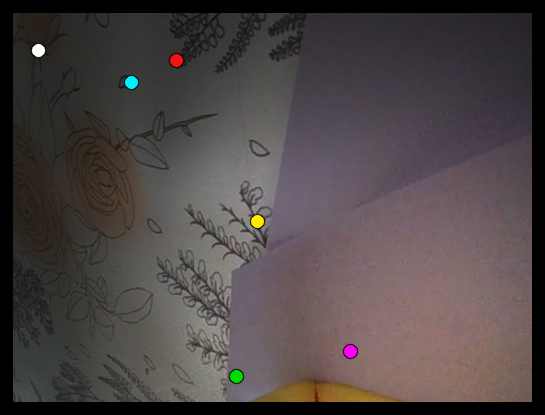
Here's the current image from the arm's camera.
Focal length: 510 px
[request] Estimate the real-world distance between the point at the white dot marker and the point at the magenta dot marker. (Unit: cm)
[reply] 9.7
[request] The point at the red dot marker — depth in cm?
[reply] 9.1
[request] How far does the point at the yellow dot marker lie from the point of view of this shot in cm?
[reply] 8.9
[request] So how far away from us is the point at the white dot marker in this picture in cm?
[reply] 12.1
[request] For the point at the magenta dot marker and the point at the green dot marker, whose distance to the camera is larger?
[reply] point at the green dot marker
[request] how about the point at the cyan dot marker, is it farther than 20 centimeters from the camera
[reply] No
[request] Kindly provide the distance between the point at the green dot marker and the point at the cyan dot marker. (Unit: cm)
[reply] 6.2
